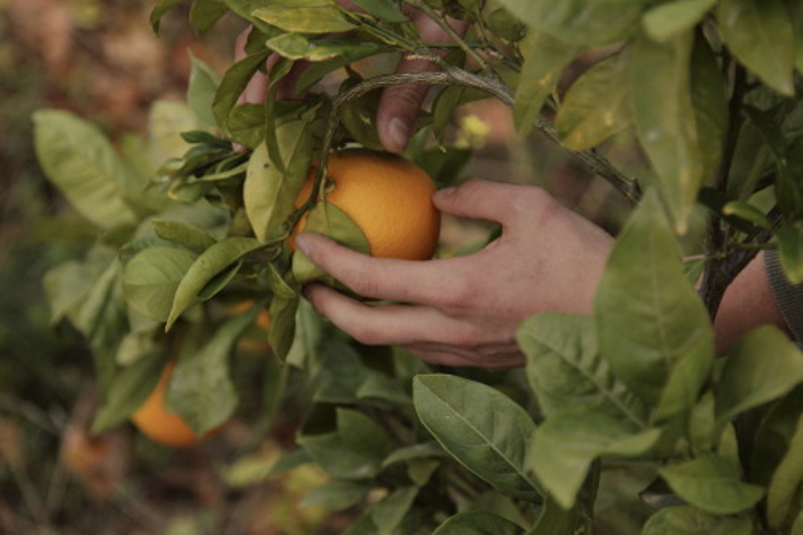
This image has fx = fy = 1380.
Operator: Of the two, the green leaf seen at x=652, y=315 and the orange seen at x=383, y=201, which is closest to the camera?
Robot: the green leaf
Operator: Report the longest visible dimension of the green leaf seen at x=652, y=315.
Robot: about 0.084 m
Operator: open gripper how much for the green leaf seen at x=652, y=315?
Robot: about 0.041 m
